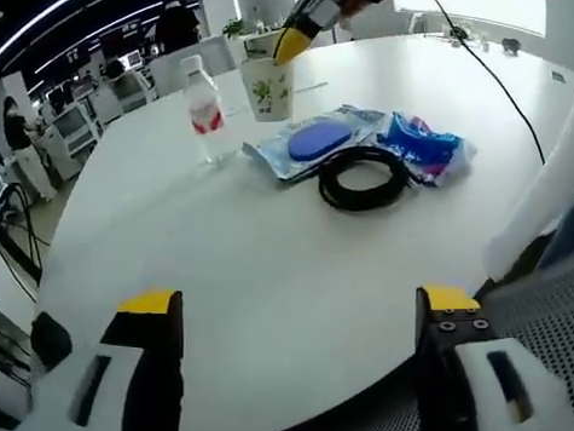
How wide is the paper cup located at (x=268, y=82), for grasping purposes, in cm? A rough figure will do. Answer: ~6 centimetres
